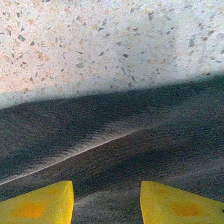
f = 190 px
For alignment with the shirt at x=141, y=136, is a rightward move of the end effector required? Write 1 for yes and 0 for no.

1

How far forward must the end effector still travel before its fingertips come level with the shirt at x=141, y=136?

about 32mm

